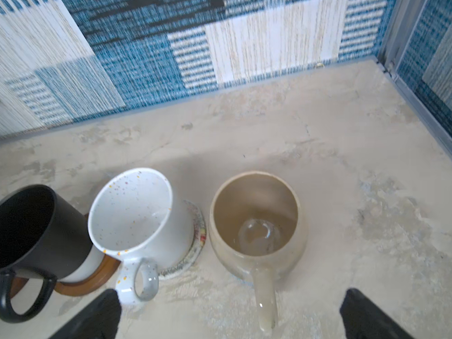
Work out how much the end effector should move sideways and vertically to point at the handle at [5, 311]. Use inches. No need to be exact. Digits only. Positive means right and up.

-8, -5

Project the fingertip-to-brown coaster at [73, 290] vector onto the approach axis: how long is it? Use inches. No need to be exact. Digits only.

6

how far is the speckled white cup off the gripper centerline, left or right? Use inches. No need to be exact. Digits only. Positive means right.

-3

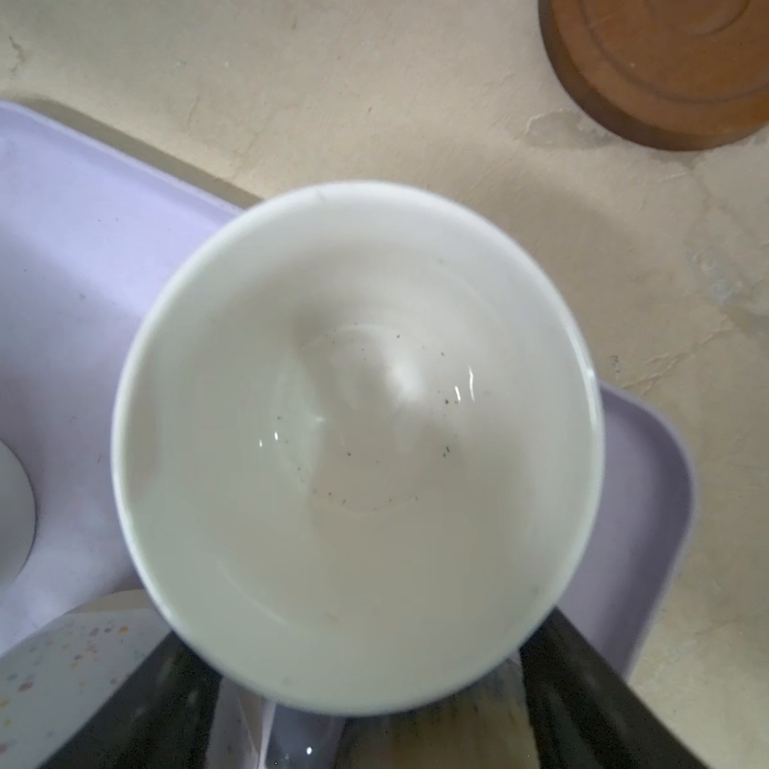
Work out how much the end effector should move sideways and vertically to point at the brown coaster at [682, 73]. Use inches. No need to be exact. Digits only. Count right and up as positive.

4, 4

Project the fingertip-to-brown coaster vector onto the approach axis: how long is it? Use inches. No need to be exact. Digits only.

5

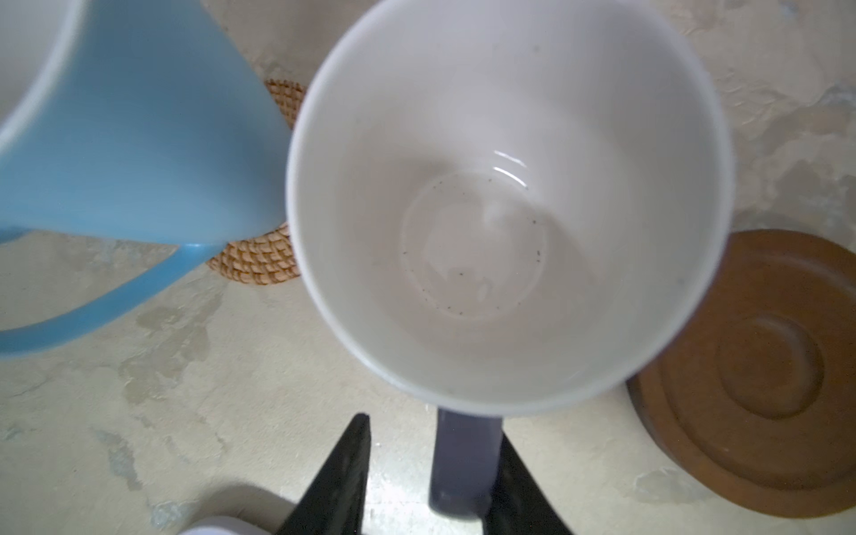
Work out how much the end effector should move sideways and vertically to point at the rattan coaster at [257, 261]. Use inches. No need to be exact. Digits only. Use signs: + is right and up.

-3, 1

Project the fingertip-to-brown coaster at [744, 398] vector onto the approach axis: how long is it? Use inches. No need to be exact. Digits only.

1

